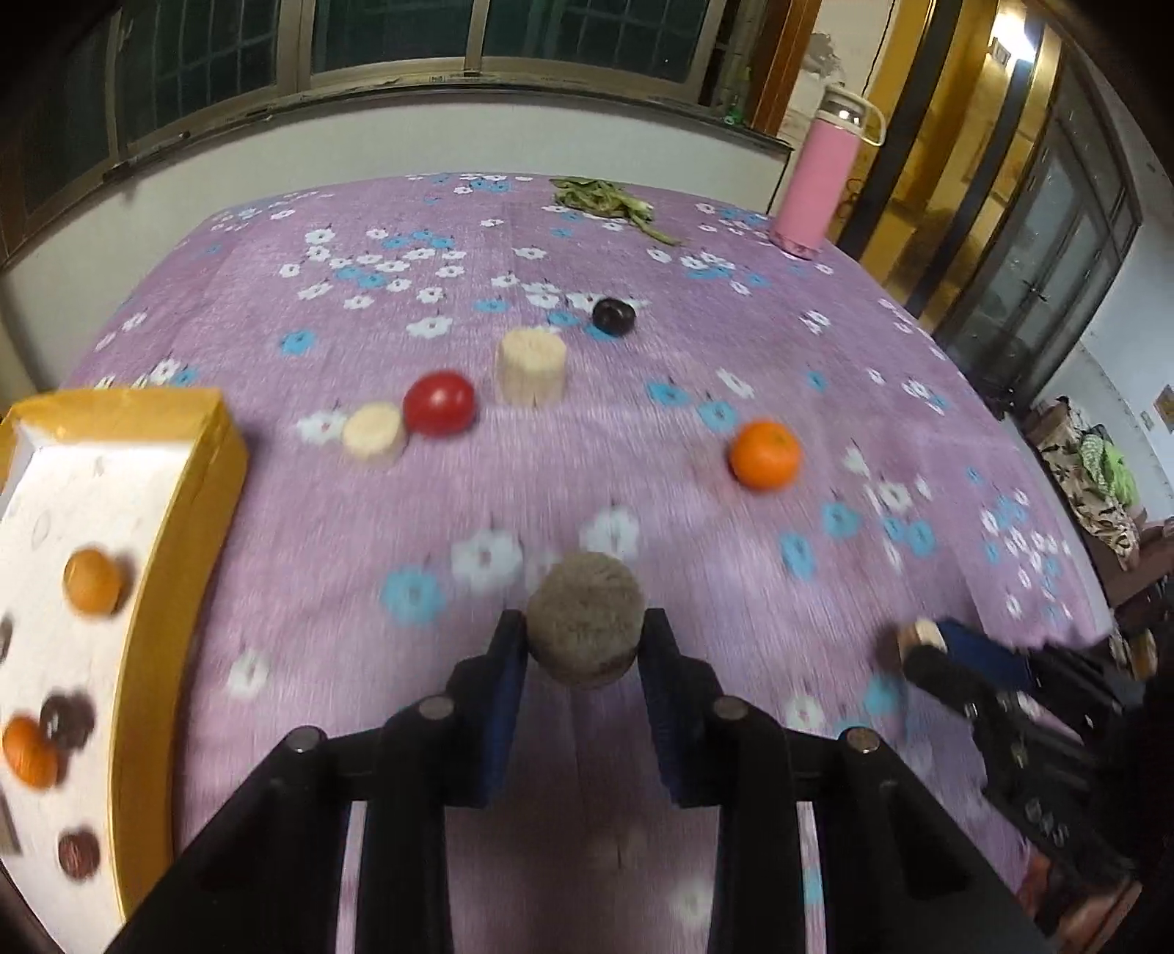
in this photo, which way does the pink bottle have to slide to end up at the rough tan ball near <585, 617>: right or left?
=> left
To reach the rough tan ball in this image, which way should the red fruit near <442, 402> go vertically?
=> down
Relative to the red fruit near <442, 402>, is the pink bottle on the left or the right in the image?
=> right
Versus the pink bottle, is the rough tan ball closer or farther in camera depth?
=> closer
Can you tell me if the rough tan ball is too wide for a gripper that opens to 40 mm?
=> Nope.
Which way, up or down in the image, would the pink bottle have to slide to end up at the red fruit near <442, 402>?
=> down
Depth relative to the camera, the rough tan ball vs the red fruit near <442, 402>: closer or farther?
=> closer
